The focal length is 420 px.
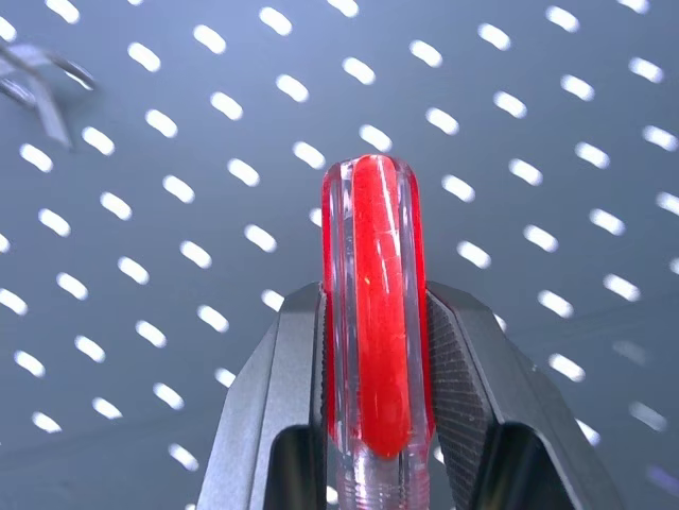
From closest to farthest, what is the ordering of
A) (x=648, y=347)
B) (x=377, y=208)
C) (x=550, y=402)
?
(x=550, y=402)
(x=377, y=208)
(x=648, y=347)

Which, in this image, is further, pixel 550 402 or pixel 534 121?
pixel 534 121

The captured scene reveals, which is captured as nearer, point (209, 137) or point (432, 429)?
point (432, 429)

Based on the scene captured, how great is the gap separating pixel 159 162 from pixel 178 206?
0.64 inches

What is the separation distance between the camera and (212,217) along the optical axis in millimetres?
137

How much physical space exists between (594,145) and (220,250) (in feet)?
0.416

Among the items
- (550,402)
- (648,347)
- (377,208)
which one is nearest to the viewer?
(550,402)

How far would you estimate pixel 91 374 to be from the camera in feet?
0.447

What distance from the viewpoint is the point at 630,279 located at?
0.438ft

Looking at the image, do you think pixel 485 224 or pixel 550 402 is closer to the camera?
pixel 550 402

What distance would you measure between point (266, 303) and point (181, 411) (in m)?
0.045

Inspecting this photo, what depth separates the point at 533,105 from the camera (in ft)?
0.445

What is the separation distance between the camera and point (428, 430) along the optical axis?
0.269 feet

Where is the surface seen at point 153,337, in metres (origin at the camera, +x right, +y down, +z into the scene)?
(-0.061, 0.027, 0.137)

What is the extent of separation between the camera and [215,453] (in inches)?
2.30

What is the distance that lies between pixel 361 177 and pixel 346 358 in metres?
0.037

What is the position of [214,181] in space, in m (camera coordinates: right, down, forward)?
(-0.041, -0.025, 0.138)

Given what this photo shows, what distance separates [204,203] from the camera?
0.452 ft

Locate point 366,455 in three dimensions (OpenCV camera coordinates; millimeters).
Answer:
(5, 38, 79)

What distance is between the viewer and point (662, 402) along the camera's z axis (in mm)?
131

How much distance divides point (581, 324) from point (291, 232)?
0.323 feet

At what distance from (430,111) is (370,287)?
0.080m

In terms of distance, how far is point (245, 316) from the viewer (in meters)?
0.136
